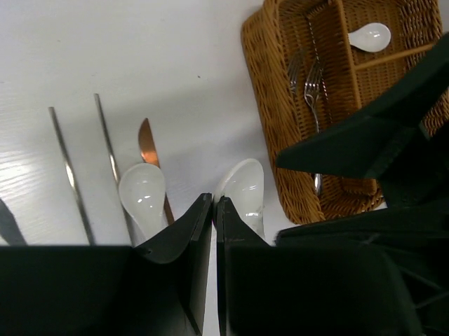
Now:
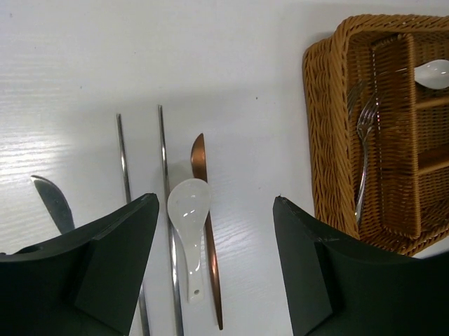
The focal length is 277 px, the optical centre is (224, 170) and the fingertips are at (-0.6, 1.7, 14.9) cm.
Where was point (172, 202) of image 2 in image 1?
[124, 191]
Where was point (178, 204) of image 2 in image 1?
[130, 191]
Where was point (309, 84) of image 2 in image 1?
[250, 57]
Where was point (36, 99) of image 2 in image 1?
out of view
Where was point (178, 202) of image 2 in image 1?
[130, 189]
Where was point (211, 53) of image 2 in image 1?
[144, 36]
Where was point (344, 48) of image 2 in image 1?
[275, 15]
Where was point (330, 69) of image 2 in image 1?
[265, 38]
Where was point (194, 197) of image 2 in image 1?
[146, 183]
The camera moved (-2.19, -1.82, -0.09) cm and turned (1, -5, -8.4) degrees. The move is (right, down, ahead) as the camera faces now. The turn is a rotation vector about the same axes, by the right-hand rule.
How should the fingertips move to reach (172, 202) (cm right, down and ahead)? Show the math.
Same point in image 1: (124, 191)
Lens distortion: small
Corrected for the turn = (124, 191) rotated by (-1, 5, 8.4) degrees = (148, 182)
Disparity in x = 148 - 172 = -24 px
Pixels from centre = 148 - 224 = -76 px
Depth = (focal length * move right - pixels from centre * move ahead) / disparity = (277 * (-2.19) - (-76) * (-0.09)) / (-24) = (-606.63 - 6.84) / (-24) = -613.47 / (-24) = 25.6 cm
Right of the camera = (x - centre x) * depth / focal length = (172 - 224) * 25.6 / 277 = -4.8 cm
Down from the camera = (y - centre y) * depth / focal length = (202 - 170) * 25.6 / 277 = 3.0 cm
Offset = (right, down, depth) - fingertips = (-4.8, 3.0, 25.6) - (-0.6, 1.7, 14.9) = (-4.2, 1.3, 10.7) cm
Between the fingers? no
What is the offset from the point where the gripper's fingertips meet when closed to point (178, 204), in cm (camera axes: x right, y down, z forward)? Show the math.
Same point in image 1: (130, 191)
Lens distortion: small
Corrected for the turn = (130, 191) rotated by (-1, 5, 8.4) degrees = (154, 183)
Disparity in x = 154 - 178 = -24 px
Pixels from centre = 154 - 224 = -70 px
Depth = (focal length * move right - pixels from centre * move ahead) / disparity = (277 * (-2.19) - (-70) * (-0.09)) / (-24) = (-606.63 - 6.3) / (-24) = -612.93 / (-24) = 25.5 cm
Right of the camera = (x - centre x) * depth / focal length = (178 - 224) * 25.5 / 277 = -4.2 cm
Down from the camera = (y - centre y) * depth / focal length = (204 - 170) * 25.5 / 277 = 3.1 cm
Offset = (right, down, depth) - fingertips = (-4.2, 3.1, 25.5) - (-0.6, 1.7, 14.9) = (-3.6, 1.4, 10.6) cm
Between the fingers? no
